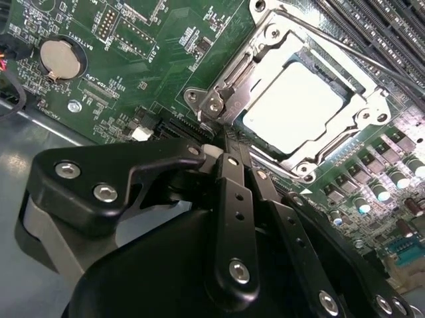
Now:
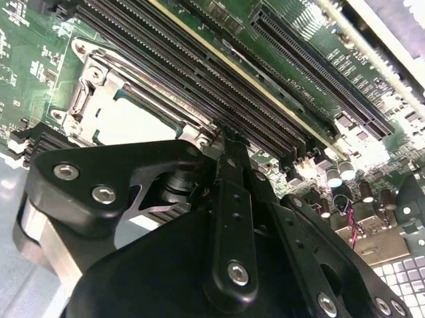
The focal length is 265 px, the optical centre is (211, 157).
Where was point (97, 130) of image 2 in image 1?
[245, 110]
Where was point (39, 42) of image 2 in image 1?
[207, 1]
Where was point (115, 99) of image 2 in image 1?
[285, 65]
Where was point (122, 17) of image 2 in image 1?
out of view
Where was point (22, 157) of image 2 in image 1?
hidden
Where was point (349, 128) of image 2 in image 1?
out of view
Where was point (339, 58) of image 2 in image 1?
out of view
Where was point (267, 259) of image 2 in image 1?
on the gripper
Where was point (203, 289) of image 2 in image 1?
on the gripper
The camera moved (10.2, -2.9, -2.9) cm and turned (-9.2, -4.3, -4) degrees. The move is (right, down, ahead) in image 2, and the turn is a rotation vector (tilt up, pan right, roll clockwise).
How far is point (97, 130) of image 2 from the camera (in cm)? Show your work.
In image 1: (245, 110)
Lens distortion: small
Without the rotation = (245, 110) rotated by (9.2, 4.3, 4) degrees = (272, 67)
Disparity in x = 272 - 97 = 175 px
Pixels from centre = 272 - 211 = 61 px
Depth = (focal length * move right - pixels from centre * move ahead) / disparity = (265 * 10.2 - 61 * (-2.9)) / 175 = (2703 - (-176.9)) / 175 = 2879.9 / 175 = 16.5 cm
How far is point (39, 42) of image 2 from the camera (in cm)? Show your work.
In image 1: (207, 1)
Lens distortion: small
Without the rotation = (207, 1) rotated by (9.2, 4.3, 4) degrees = (242, -63)
Disparity in x = 242 - 39 = 203 px
Pixels from centre = 242 - 211 = 31 px
Depth = (focal length * move right - pixels from centre * move ahead) / disparity = (265 * 10.2 - 31 * (-2.9)) / 203 = (2703 - (-89.9)) / 203 = 2792.9 / 203 = 13.8 cm
